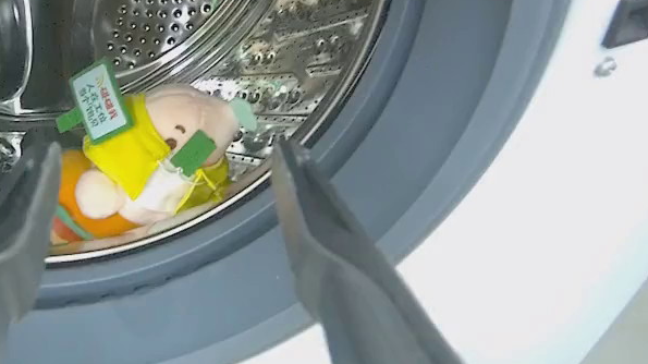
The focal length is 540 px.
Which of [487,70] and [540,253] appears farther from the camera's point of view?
[540,253]

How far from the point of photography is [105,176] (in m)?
0.350

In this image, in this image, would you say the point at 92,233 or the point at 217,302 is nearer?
the point at 217,302

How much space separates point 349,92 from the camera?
0.303 m

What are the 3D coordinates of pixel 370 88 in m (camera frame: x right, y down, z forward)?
(0.023, -0.047, 0.283)

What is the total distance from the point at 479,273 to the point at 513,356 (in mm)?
98

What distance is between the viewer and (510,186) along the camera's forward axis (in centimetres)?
28.7

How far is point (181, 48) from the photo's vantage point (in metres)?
0.502

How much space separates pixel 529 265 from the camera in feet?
1.067

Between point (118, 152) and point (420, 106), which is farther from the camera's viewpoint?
point (118, 152)

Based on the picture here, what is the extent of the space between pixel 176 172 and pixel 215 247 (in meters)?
0.069

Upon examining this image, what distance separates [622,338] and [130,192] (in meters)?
0.605

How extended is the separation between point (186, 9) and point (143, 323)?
33.4 cm

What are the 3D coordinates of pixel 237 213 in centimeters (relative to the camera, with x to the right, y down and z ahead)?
(-5.3, 2.0, 33.0)

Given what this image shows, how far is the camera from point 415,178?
0.263 metres

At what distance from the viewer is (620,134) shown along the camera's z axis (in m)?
0.288

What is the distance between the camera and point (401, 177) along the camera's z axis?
0.269 metres
